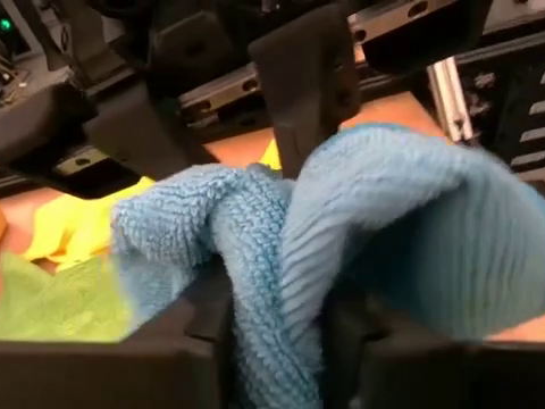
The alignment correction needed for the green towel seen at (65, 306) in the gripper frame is 6.4 inches to the left and 5.6 inches down.
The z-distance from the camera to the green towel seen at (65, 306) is 13.2 inches.
